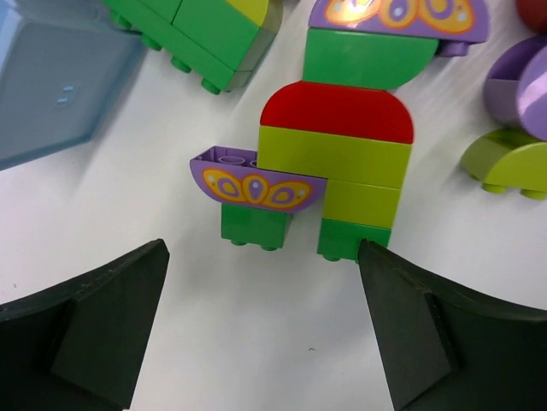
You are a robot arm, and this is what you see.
(1) which way does the green lego seen at (365, 60) move in the image to get to the green brick seen at (340, 237), up or down?
Solution: down
(2) Looking at the picture, would you say the green brick seen at (340, 237) is left or right of the purple lego seen at (226, 175)?
Solution: right
(3) Taking the green lego seen at (365, 60) as the reference point, is the purple lego seen at (226, 175) to the right or to the left in the picture?
Solution: left
(4) Starting at the green lego seen at (365, 60) in the picture, would you move down or up to reach the purple lego seen at (226, 175)?
Solution: down
